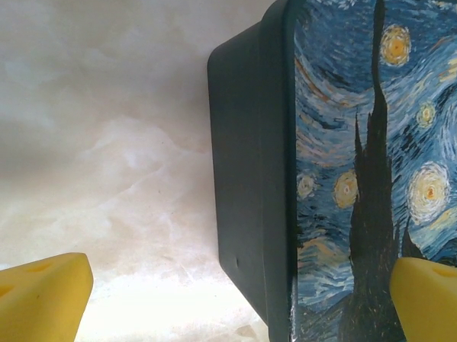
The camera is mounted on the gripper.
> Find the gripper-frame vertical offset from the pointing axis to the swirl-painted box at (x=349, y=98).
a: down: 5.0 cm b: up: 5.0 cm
b
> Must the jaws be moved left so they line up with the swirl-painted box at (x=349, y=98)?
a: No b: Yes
a
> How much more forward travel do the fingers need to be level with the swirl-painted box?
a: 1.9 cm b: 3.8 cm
a
